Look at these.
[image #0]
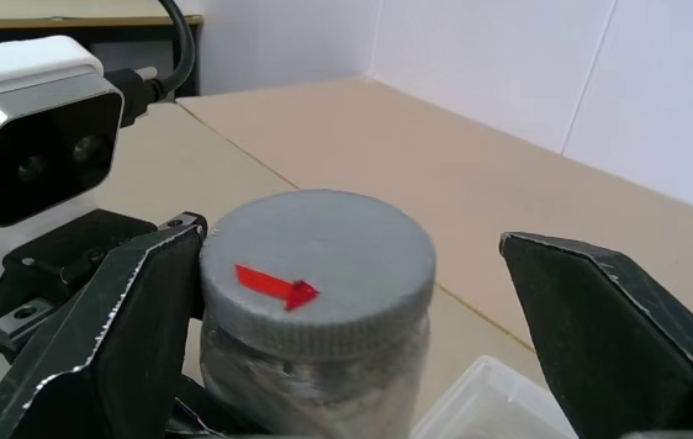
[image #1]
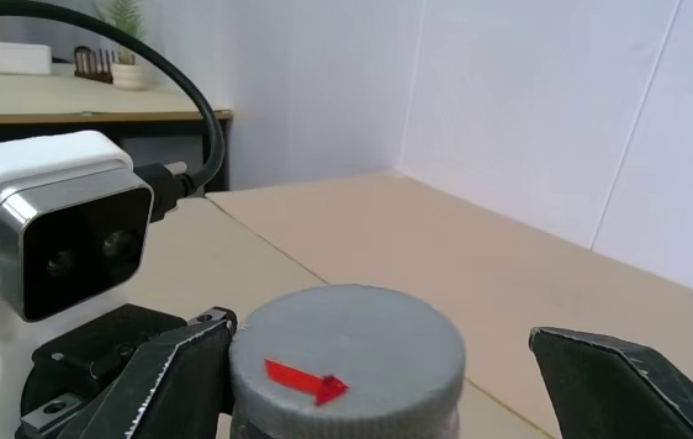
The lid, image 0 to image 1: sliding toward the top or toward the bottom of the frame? toward the bottom
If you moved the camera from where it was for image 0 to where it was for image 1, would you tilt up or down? up
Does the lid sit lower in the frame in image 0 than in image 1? no
